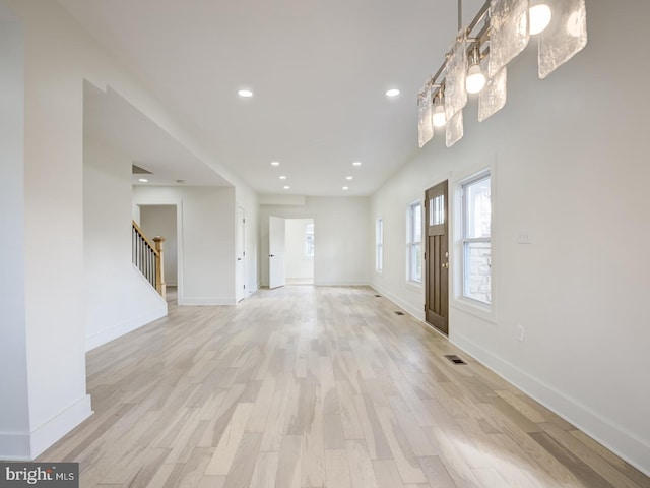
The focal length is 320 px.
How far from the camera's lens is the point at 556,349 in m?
2.18

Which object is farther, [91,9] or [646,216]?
[91,9]

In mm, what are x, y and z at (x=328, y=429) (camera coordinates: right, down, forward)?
(22, 1156, 1980)

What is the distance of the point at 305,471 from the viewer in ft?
5.32

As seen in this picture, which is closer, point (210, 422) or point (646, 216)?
point (646, 216)

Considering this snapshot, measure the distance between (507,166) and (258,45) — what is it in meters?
2.25

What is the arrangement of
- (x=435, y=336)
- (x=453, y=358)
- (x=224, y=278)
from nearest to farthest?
(x=453, y=358) → (x=435, y=336) → (x=224, y=278)

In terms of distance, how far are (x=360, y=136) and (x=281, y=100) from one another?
55.7 inches

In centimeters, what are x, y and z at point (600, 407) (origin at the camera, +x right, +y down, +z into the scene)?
(159, 94, 183)

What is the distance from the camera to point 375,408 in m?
2.25

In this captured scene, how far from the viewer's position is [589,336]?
1.91 m

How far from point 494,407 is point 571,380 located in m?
0.52

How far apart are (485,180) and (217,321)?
164 inches

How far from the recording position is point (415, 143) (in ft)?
15.2

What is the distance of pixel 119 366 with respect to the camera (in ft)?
10.1

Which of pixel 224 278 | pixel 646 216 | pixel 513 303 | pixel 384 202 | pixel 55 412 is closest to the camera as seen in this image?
pixel 646 216

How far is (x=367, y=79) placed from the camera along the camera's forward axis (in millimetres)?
2842

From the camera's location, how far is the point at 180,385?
2.64 meters

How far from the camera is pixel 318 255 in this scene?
938 centimetres

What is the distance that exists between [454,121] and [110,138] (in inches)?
146

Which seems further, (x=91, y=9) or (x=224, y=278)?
(x=224, y=278)

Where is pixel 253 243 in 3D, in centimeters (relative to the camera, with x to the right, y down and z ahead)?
(-189, -1, 840)

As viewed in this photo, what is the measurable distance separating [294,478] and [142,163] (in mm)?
4582
